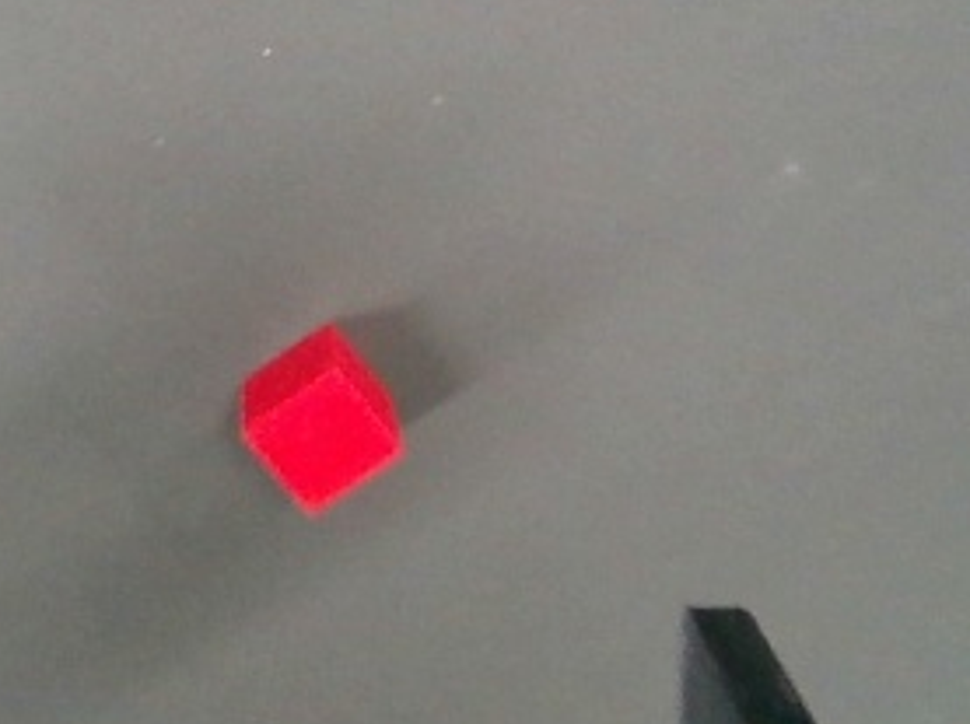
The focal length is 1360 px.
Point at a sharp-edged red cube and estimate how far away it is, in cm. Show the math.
Position in the image: (316, 403)
Opposite edges: (276, 357), (361, 481)
Size in pixels = sqrt((361 - 276)^2 + (481 - 357)^2) = 150 px
Real size: about 4.6 cm
Distance = focal length * real size / size in pixels = 1360 * 4.6 / 150 = 41.7 cm
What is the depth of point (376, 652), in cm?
47.0
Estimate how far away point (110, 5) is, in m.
0.400
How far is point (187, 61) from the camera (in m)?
0.406
